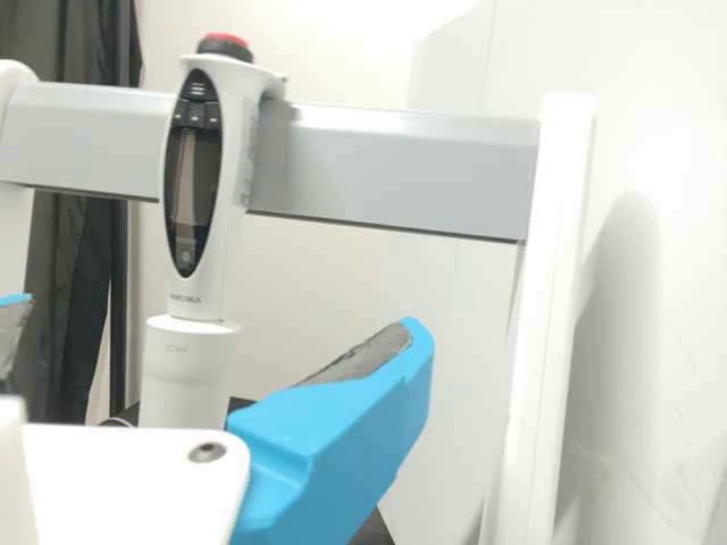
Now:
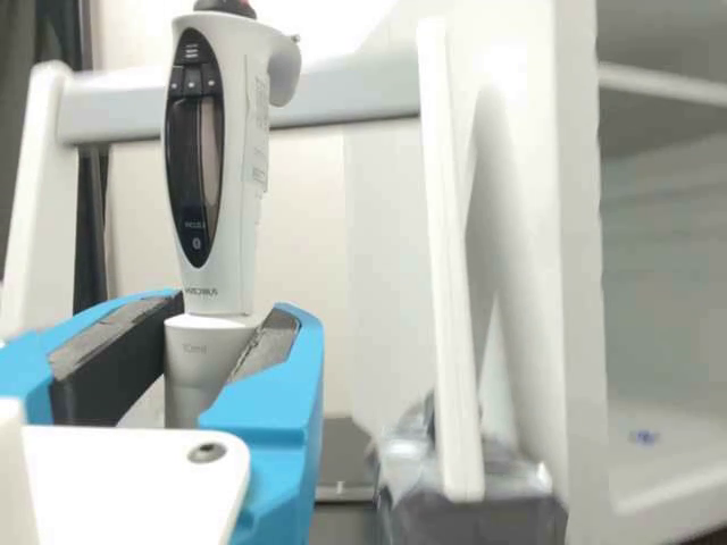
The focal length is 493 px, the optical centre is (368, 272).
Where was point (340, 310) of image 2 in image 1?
[369, 287]
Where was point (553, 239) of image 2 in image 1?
[699, 503]
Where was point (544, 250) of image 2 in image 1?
[677, 506]
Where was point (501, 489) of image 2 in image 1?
out of view
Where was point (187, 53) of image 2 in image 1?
moved
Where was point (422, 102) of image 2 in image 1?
[530, 235]
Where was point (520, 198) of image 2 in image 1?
[655, 403]
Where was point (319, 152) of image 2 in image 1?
[373, 106]
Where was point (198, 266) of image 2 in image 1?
moved
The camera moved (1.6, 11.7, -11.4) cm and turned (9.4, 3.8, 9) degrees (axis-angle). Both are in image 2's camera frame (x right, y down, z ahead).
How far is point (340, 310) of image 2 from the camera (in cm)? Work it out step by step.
Match in image 1: (369, 287)
Lens distortion: small
Corrected for the turn = (369, 287) rotated by (-9.4, -3.8, -9) degrees = (345, 371)
Disparity in y = 371 - 310 = 61 px
Pixels from centre = 371 - 272 = 99 px
Depth = (focal length · move down - pixels from centre · move ahead) / disparity = (493 · 11.7 - 99 · (-11.4)) / 61 = (5768.1 - (-1128.6)) / 61 = 6896.7 / 61 = 113.1 cm
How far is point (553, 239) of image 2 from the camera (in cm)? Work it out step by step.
Match in image 1: (699, 503)
Lens distortion: small
Corrected for the turn = (699, 503) rotated by (-9.4, -3.8, -9) degrees = (718, 540)
Disparity in y = 540 - 239 = 301 px
Pixels from centre = 540 - 272 = 268 px
Depth = (focal length · move down - pixels from centre · move ahead) / disparity = (493 · 11.7 - 268 · (-11.4)) / 301 = (5768.1 - (-3055.2)) / 301 = 8823.3 / 301 = 29.3 cm
